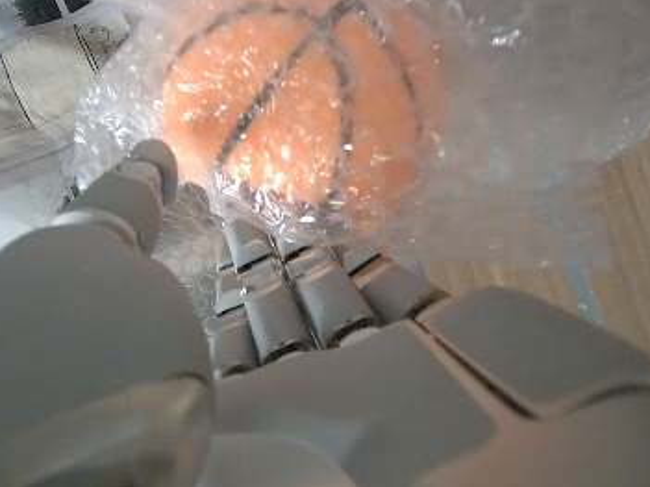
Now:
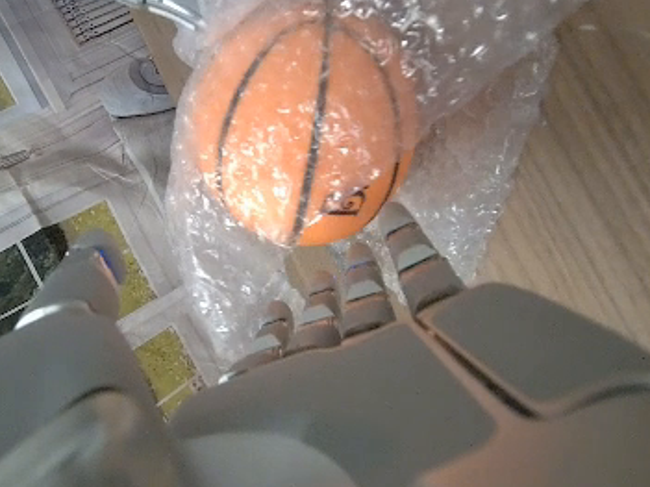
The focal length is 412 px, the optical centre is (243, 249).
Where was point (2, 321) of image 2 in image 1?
hidden
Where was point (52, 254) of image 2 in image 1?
hidden
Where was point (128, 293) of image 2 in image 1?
hidden
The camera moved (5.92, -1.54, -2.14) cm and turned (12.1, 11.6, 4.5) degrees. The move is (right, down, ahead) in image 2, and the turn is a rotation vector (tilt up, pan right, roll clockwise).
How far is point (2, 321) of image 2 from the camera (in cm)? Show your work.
In image 1: hidden, so can't triangulate
Depth ≈ 51.1 cm
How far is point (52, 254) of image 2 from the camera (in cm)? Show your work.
In image 1: hidden, so can't triangulate
Depth ≈ 55.1 cm
